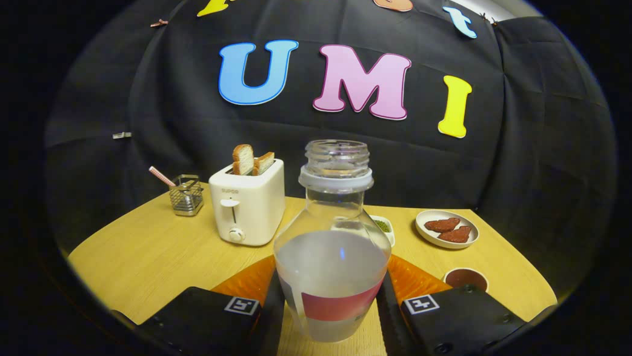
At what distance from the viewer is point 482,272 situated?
267mm

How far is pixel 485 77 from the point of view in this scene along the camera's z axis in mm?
536

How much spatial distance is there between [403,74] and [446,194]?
1.992 ft

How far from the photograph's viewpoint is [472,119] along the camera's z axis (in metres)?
0.616

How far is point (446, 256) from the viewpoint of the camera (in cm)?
34.8

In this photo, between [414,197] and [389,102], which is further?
[414,197]

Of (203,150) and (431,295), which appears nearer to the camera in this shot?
(431,295)

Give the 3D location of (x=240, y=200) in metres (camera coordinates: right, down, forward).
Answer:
(-0.141, 0.048, 0.352)

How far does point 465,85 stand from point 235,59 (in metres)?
0.938

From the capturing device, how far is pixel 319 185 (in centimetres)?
8.7

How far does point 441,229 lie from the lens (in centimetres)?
43.9

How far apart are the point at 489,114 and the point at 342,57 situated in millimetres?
719

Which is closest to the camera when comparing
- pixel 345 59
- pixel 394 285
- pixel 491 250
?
pixel 394 285

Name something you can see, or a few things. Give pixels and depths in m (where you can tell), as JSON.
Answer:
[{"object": "wooden table", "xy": [140, 262]}, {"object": "small white dish", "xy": [384, 227]}, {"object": "orange coaster", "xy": [243, 284], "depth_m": 0.091}, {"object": "small brown cup", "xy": [465, 279], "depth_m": 0.196}, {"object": "white toaster", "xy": [246, 207], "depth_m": 0.359}, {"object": "wire basket", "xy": [186, 197]}]

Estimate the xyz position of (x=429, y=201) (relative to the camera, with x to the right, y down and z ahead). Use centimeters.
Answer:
(48.0, 11.7, 74.3)

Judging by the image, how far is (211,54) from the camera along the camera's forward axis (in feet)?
1.819

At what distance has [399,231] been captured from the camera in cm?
47.0

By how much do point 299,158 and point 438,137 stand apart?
0.543 m
